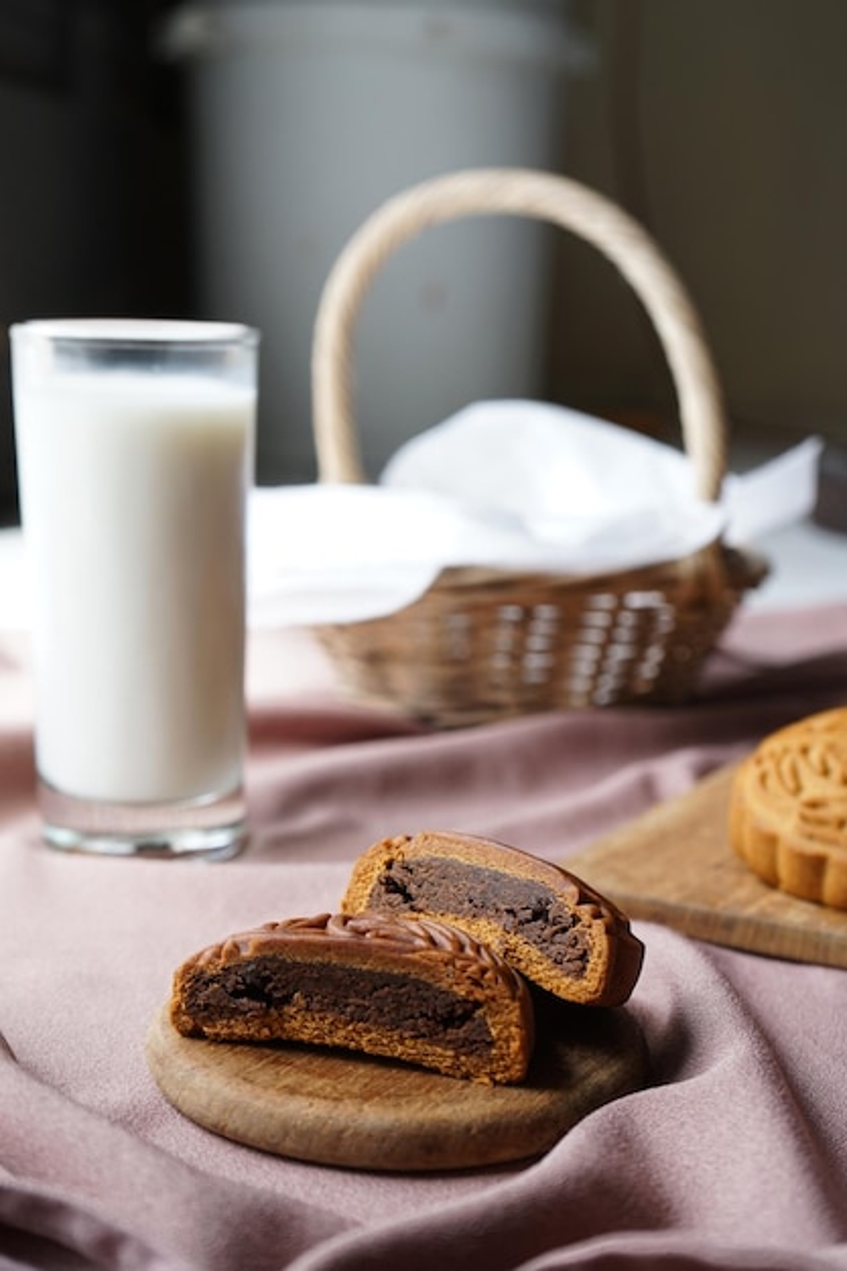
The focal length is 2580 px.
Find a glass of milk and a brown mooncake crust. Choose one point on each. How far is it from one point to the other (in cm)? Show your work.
Glass of milk: pixel (137, 575), depth ≈ 71.6 cm
Brown mooncake crust: pixel (362, 991), depth ≈ 58.3 cm
Offset in the image plane ≈ 11.7 cm
Depth offset = 71.6 - 58.3 = 13.3 cm
Distance = √(offset in the image plane² + depth offset²) = √(11.7² + 13.3²) = 17.7 cm
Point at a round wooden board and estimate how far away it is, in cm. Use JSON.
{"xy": [399, 1095], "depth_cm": 57.2}
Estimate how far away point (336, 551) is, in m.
0.86
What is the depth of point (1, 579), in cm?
82.5
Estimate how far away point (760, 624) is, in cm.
104.5
